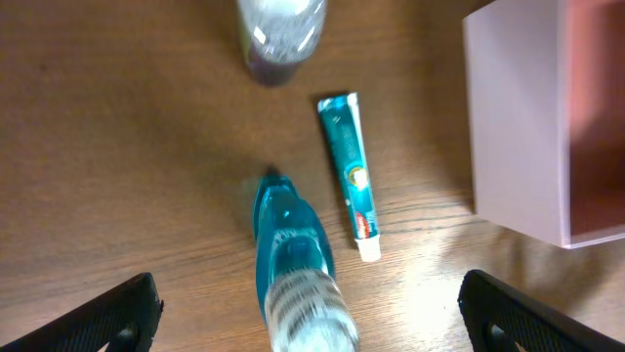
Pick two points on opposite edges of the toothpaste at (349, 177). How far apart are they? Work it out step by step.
Real size ≈ 14.4 cm
Edges: (336, 96), (362, 259)
Apparent size = √((362 - 336)² + (259 - 96)²) = 165 px
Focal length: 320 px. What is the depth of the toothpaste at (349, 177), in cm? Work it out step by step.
Distance from the camera = focal length · real size / apparent size = 320 · 14.4 / 165 = 27.9 cm
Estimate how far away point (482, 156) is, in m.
0.287
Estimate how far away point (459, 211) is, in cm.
31.3
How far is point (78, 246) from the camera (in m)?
0.250
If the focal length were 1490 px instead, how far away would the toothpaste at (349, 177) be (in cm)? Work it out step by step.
Distance from the camera = focal length · real size / apparent size = 1490 · 14.4 / 165 = 130.0 cm
